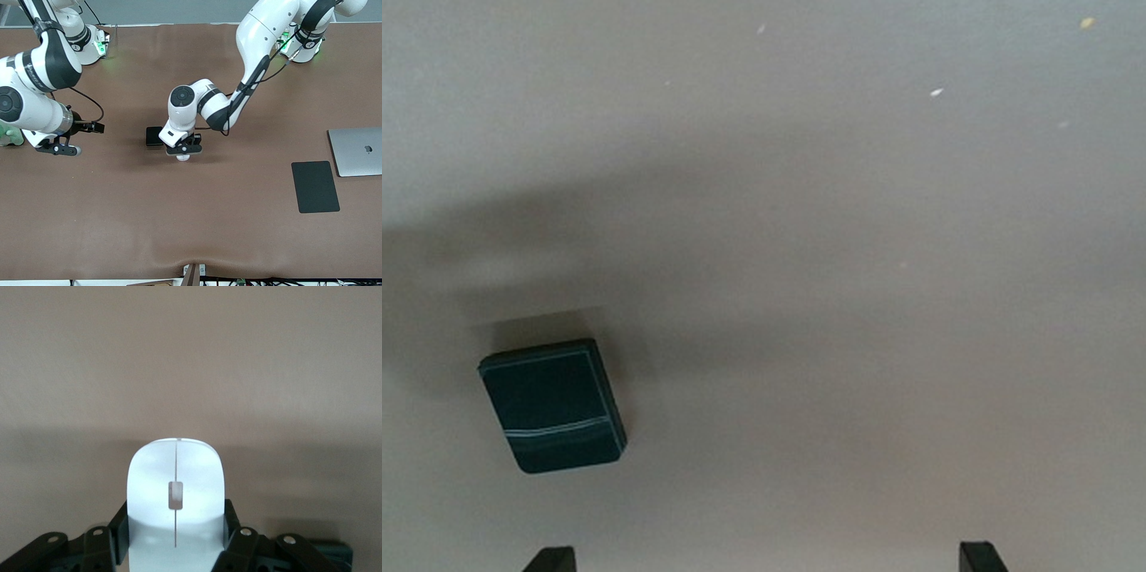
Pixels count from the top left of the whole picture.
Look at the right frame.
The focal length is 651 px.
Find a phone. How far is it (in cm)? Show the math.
Position in the image: (554, 403)
Opposite edges: (501, 423), (612, 391)
Size in pixels = √((612 - 501)² + (423 - 391)²) = 116 px
Actual size ≈ 7.4 cm
Depth = focal length × actual size / size in pixels = 651 × 7.4 / 116 = 41.5 cm
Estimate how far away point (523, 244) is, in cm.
38.0
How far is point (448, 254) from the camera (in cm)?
38.3
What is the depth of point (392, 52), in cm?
34.1
